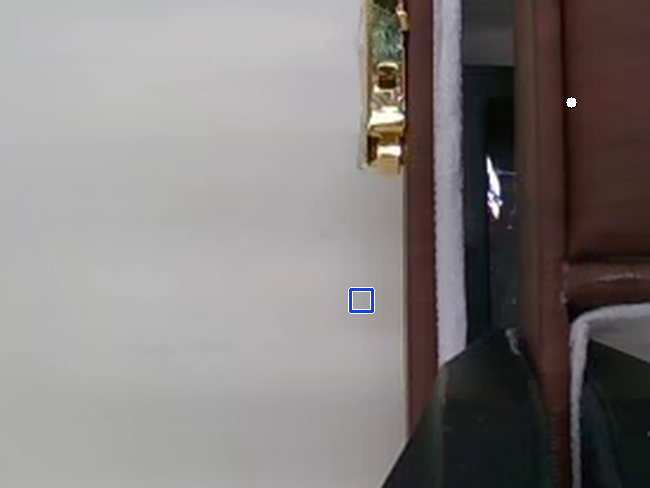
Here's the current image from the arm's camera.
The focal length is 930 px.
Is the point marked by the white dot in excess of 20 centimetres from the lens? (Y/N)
N

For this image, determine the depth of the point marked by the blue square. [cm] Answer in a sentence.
It's roughly 16.7 centimetres from the lens.

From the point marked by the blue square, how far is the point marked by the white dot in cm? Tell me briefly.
Around 8.4 centimetres, point to point.

